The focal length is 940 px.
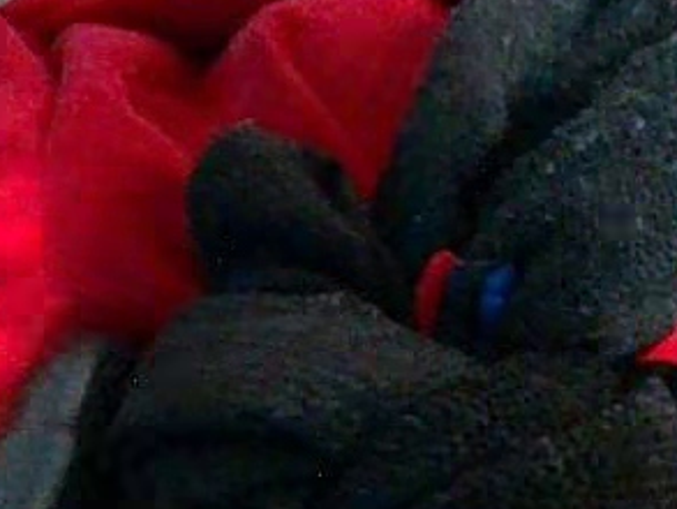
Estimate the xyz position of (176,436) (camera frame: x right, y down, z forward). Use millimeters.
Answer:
(-12, 13, 68)

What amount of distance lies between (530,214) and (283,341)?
0.077 feet

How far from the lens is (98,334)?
8.9cm

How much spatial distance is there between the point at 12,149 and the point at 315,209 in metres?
0.039

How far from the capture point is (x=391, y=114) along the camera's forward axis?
0.102 meters

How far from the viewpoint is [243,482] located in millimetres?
65

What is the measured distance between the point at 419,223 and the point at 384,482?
3.2 cm

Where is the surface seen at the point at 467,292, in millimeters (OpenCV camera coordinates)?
(11, 3, 79)

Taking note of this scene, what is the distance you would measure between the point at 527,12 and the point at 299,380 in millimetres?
45

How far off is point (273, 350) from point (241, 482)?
0.010 metres

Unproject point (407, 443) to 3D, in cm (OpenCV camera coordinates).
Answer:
(0.5, 1.3, 6.4)

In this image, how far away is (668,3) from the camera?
82 millimetres

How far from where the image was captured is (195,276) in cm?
9.4

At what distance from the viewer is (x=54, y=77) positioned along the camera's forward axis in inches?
4.25

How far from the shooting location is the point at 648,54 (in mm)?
79

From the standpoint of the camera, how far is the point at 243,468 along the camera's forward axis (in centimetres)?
6.5

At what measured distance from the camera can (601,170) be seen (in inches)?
2.96

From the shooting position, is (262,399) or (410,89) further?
(410,89)

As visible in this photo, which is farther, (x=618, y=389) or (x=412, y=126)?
(x=412, y=126)

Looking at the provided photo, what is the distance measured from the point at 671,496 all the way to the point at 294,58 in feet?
0.203
